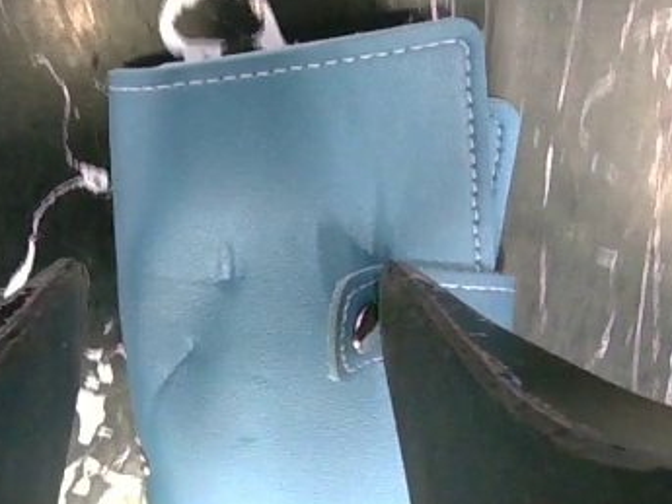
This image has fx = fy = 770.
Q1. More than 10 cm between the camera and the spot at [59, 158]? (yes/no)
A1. Yes.

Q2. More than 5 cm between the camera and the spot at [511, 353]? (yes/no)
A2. Yes.

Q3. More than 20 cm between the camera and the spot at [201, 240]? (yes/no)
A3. No.

